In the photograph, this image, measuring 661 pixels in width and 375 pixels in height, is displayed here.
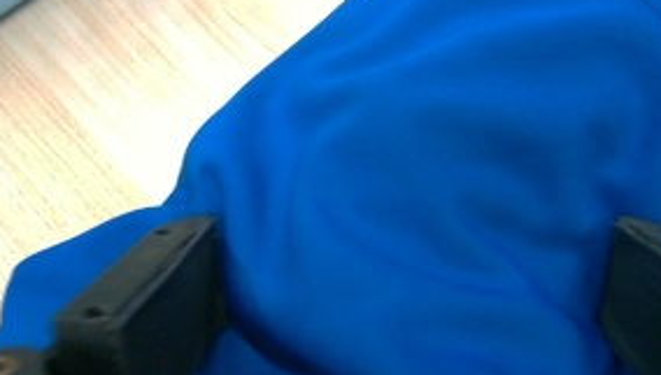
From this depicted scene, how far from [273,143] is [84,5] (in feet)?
0.303

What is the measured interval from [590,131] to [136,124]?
0.104m

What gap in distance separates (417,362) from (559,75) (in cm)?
5.4

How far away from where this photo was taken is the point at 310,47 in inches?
4.19

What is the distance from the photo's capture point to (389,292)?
71 millimetres

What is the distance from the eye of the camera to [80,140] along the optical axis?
0.427ft

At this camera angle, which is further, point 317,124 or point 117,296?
point 317,124

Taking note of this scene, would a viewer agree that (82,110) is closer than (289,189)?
No

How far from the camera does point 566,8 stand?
9.0 centimetres

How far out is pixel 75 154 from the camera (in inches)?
5.07

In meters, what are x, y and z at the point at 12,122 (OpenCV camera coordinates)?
(-0.081, -0.016, 0.134)

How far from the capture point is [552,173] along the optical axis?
8.1 centimetres

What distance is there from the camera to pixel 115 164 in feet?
0.416

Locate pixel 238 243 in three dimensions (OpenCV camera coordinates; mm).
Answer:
(-15, 9, 83)

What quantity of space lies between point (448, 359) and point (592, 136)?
0.045 m

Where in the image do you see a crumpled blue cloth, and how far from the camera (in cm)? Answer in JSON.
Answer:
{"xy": [475, 105], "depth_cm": 8.2}

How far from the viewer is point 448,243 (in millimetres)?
76

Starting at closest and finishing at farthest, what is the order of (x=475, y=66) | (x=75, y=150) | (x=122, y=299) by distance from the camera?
(x=122, y=299)
(x=475, y=66)
(x=75, y=150)
